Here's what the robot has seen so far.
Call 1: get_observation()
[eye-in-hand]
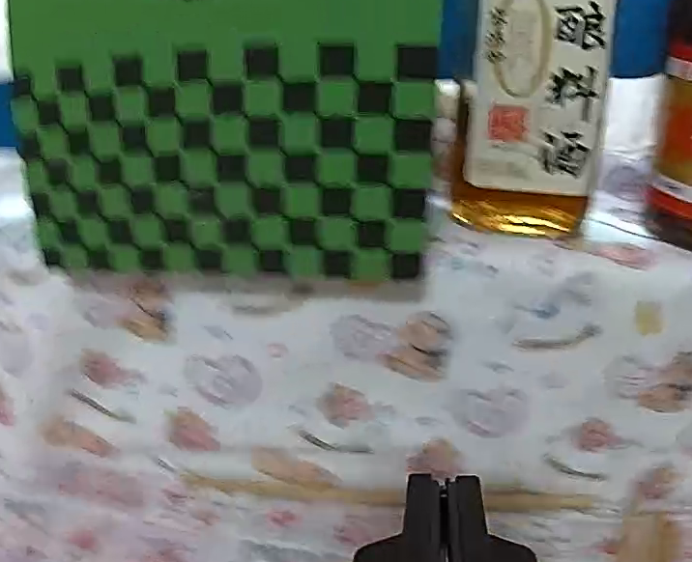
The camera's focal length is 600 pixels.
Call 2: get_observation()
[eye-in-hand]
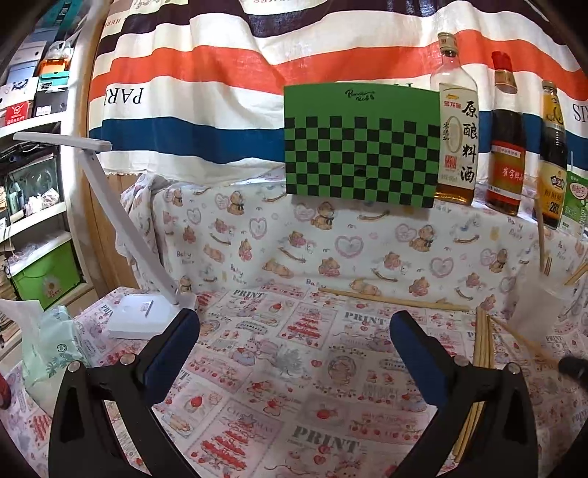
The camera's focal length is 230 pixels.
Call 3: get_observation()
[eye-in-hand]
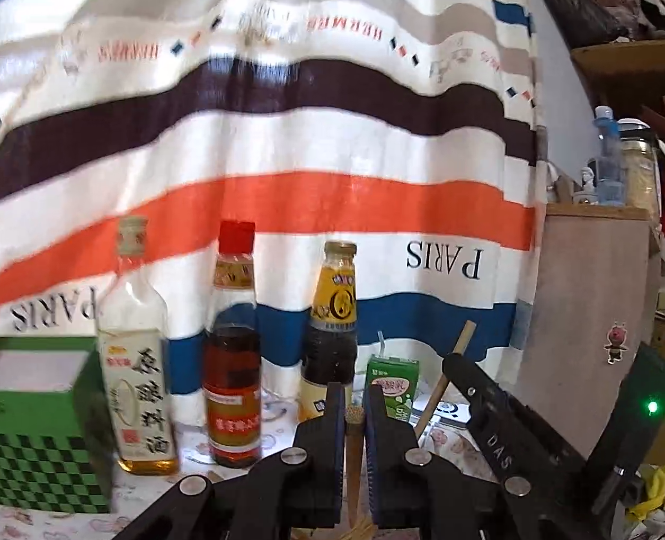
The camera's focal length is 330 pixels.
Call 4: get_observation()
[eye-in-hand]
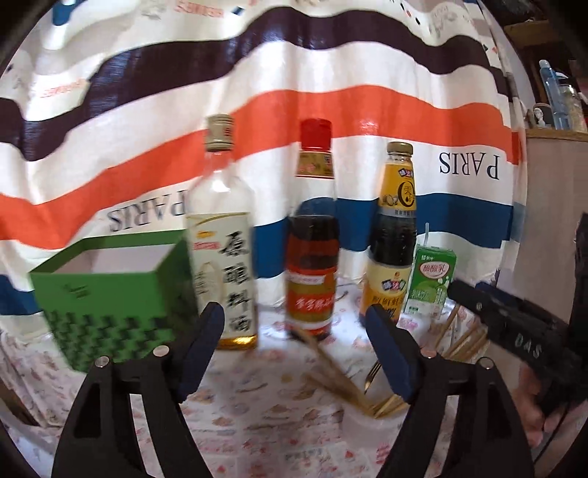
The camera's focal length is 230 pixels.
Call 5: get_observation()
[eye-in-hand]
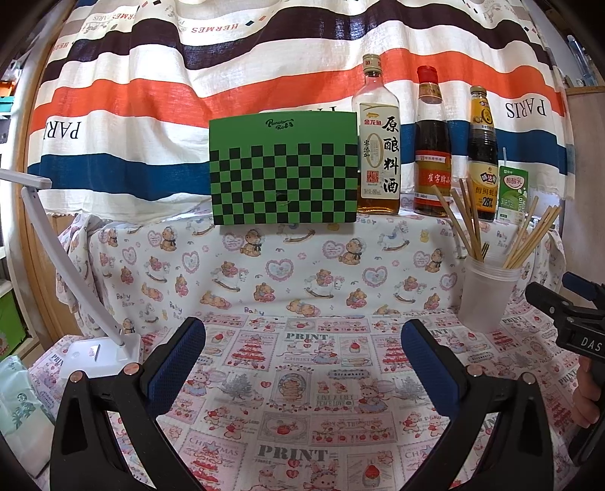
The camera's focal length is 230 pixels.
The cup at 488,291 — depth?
I'd estimate 0.232 m.
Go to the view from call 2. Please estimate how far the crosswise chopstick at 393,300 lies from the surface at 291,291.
Somewhere around 0.150 m.
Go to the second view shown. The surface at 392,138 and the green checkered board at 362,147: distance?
~0.034 m
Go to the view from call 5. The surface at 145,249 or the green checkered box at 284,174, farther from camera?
The surface at 145,249 is further away.
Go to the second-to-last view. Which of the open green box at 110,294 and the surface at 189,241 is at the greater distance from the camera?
The surface at 189,241 is the more distant one.
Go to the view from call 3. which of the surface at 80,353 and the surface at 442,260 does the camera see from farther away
It would be the surface at 442,260.
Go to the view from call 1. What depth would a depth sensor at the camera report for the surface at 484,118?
Somewhere near 0.251 m.
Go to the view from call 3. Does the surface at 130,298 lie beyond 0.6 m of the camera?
No
